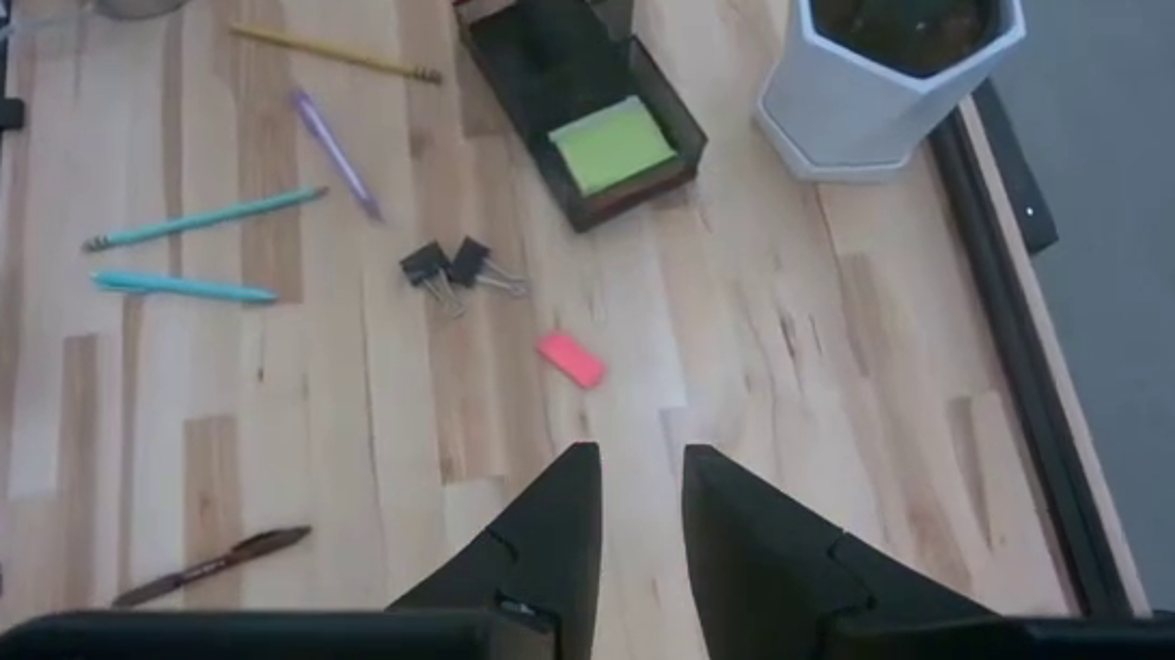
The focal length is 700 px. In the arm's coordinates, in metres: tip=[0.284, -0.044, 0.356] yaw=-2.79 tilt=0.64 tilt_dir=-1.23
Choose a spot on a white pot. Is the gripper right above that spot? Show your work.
White pot: at (848, 115)
Spot straight below the gripper: (587, 533)
Error right in the picture ~ 0.167 m
Error up in the picture ~ 0.255 m
Picture right, in the arm's axes = (cos(yaw), sin(yaw)) = (cos(-2.79), sin(-2.79)) = (-0.939, -0.344)
Picture up, in the arm's axes = (-sin(yaw), cos(yaw)) = (0.344, -0.939)
Move = error right * picture right + error up * picture up = 0.167 * (-0.939, -0.344) + 0.255 * (0.344, -0.939) = (-0.069, -0.297) m
New position = tip + move = (0.284, -0.044) + (-0.069, -0.297) = (0.215, -0.341) m
Length of the move = sqrt((-0.069)**2 + (-0.297)**2) = 0.305 m
Lined up (within 0.02 m)? 0.305 >= 0.02, so no
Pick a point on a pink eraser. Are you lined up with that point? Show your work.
Pink eraser: at (581, 365)
Spot straight below the gripper: (587, 533)
Error right in the picture ~ -0.004 m
Error up in the picture ~ 0.113 m
Picture right, in the arm's axes = (cos(yaw), sin(yaw)) = (cos(-2.79), sin(-2.79)) = (-0.939, -0.344)
Picture up, in the arm's axes = (-sin(yaw), cos(yaw)) = (0.344, -0.939)
Move = error right * picture right + error up * picture up = -0.004 * (-0.939, -0.344) + 0.113 * (0.344, -0.939) = (0.043, -0.105) m
New position = tip + move = (0.284, -0.044) + (0.043, -0.105) = (0.327, -0.149) m
Length of the move = sqrt(0.043**2 + (-0.105)**2) = 0.113 m
Lined up (within 0.02 m)? 0.113 >= 0.02, so no
